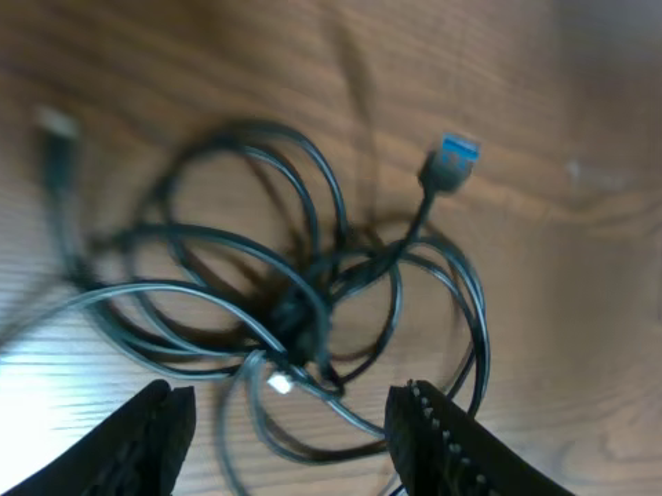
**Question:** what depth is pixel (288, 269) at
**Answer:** 8.1 in.

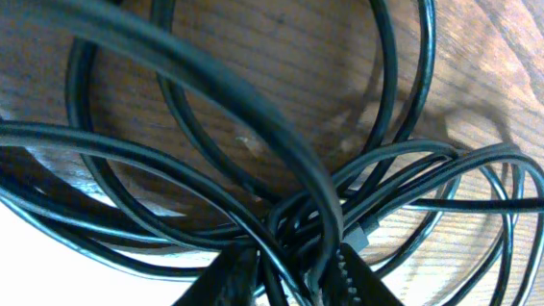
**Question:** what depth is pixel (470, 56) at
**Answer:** 4.7 in.

